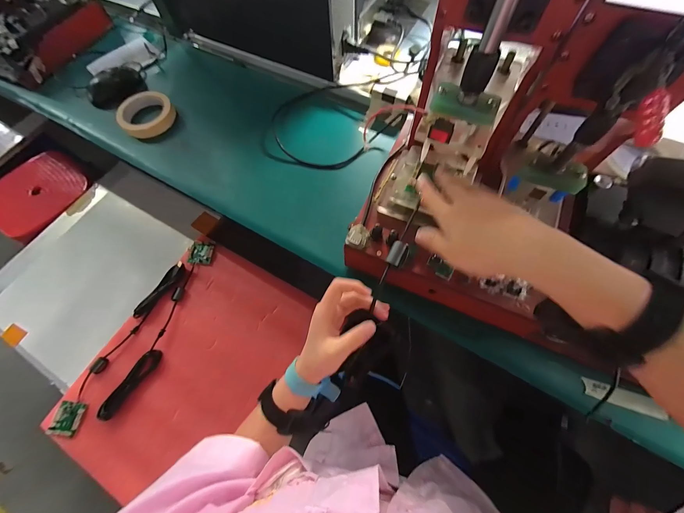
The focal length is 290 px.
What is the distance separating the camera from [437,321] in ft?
1.432

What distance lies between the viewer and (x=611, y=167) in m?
0.450

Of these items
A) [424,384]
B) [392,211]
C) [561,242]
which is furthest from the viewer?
[424,384]

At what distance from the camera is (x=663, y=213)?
326 millimetres

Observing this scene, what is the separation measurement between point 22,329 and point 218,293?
0.437m

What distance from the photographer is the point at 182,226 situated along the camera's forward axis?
3.363 feet

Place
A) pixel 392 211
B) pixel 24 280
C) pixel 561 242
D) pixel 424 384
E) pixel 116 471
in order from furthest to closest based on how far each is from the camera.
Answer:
1. pixel 424 384
2. pixel 24 280
3. pixel 116 471
4. pixel 392 211
5. pixel 561 242

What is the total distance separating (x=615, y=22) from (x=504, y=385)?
0.906 metres

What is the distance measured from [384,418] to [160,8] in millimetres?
946

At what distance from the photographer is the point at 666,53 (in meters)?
0.190

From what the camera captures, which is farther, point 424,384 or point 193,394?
point 424,384

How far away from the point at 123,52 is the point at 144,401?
74.5cm

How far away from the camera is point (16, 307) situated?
2.257 feet

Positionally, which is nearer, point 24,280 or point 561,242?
point 561,242

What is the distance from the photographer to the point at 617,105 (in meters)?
0.225

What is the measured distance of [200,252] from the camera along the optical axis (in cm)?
69.2

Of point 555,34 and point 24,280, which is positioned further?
point 24,280

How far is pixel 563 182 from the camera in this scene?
0.980 feet

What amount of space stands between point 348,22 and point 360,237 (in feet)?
1.365

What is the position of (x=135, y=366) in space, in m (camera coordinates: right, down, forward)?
(-0.418, 0.222, 0.586)

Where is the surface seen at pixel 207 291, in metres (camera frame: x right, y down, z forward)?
(-0.307, 0.079, 0.663)

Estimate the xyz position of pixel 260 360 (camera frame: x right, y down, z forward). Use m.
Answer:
(-0.177, 0.226, 0.626)

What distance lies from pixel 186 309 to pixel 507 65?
69.8 cm
